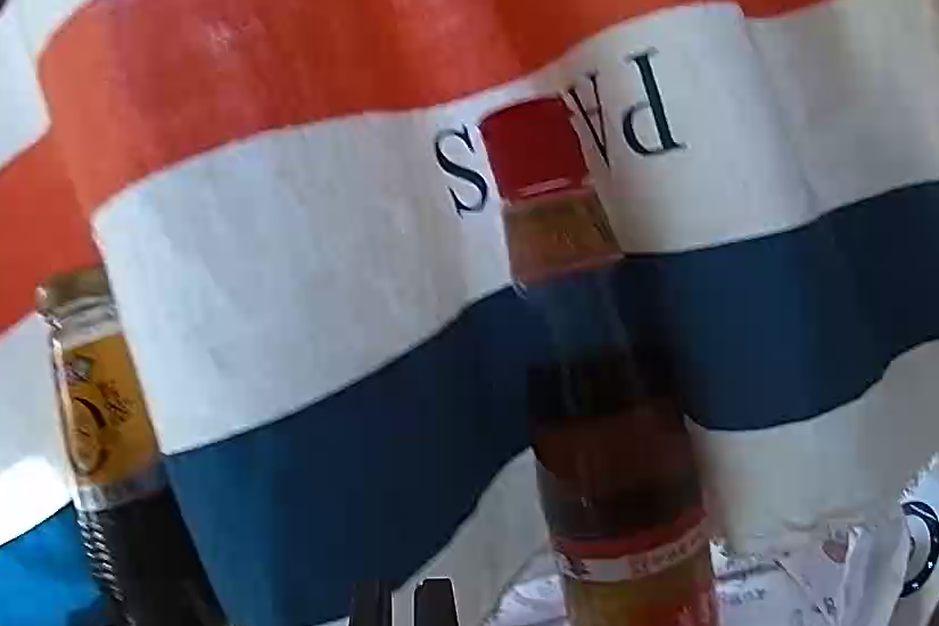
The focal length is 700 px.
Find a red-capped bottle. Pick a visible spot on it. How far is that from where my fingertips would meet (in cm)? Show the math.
Where the fingertips would meet: pixel (405, 610), depth ≈ 12.9 cm
Red-capped bottle: pixel (617, 459), depth ≈ 24.0 cm
Ahead = object depth - fingertip depth = 24.0 - 12.9 = 11.1 cm
Right of the fingertips ≈ 7.6 cm
Down from the fingertips ≈ -2.2 cm
Total distance = sqrt(ahead^2 + right^2 + down^2) = sqrt(11.1^2 + 7.6^2 + (-2.2)^2) = 13.6 cm
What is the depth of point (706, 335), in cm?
21.8
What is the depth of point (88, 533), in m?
0.247
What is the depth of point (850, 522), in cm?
21.9
